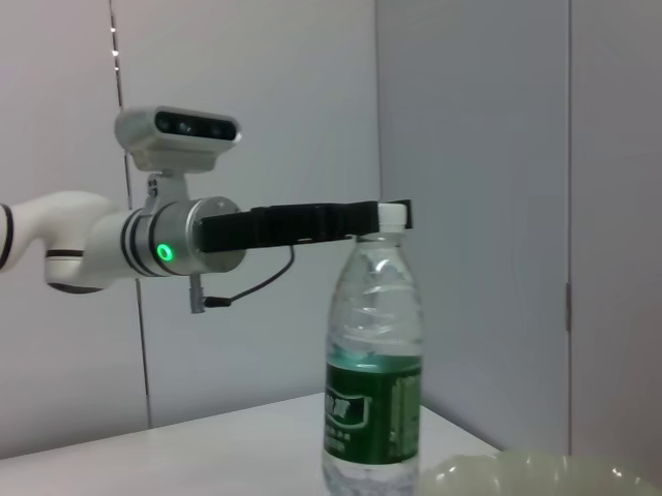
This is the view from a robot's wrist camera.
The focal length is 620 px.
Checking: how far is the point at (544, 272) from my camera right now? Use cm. 63.1 cm or so.
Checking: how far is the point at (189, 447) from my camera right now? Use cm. 76.2 cm or so.
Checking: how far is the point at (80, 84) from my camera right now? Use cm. 76.1 cm or so.
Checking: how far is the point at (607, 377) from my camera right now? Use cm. 56.7 cm or so.
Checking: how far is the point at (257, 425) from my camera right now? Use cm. 82.0 cm or so.
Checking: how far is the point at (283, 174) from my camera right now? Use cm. 88.5 cm or so.
